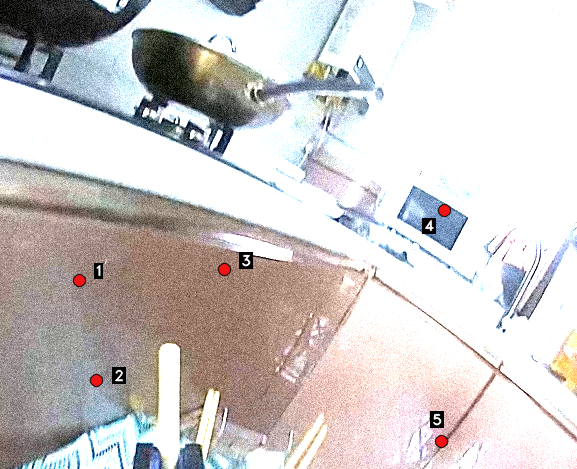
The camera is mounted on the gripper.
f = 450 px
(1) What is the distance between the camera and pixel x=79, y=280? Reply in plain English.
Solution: The z-distance from the camera to pixel x=79, y=280 is 0.348 meters.
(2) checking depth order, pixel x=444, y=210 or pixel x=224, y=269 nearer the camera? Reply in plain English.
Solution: Comparing pixel x=444, y=210 and pixel x=224, y=269, the smaller distance from the camera belongs to pixel x=224, y=269.
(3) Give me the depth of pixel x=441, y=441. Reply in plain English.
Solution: Pixel x=441, y=441 sits 1.120 meters from the camera.
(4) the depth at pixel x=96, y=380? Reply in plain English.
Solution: The photo places pixel x=96, y=380 at a depth of 0.433 meters.
